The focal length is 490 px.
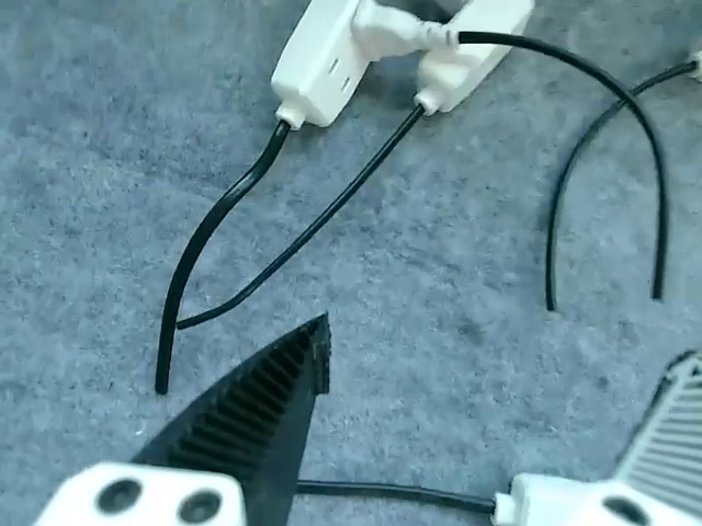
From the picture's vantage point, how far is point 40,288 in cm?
20.4

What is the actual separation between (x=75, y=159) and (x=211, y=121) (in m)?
0.059

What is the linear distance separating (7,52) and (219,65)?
93 millimetres

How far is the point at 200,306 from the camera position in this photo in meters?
0.205

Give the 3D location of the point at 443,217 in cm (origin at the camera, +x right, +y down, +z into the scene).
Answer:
(3.9, -2.0, 20.9)

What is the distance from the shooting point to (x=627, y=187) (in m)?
0.212

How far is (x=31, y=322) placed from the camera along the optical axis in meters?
0.203

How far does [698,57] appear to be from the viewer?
0.214m

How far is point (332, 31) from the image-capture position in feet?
0.608

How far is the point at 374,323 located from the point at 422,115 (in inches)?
3.61

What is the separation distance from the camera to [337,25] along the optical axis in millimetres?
186

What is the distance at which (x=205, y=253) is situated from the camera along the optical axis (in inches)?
8.12

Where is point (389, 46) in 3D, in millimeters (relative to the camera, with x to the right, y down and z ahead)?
(14, -81, 184)

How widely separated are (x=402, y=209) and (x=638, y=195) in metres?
0.101

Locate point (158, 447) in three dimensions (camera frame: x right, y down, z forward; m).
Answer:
(-0.033, 0.031, 0.084)

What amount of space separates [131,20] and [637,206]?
0.762 feet

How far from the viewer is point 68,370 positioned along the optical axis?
7.95 inches

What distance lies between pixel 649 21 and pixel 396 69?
11.6 centimetres
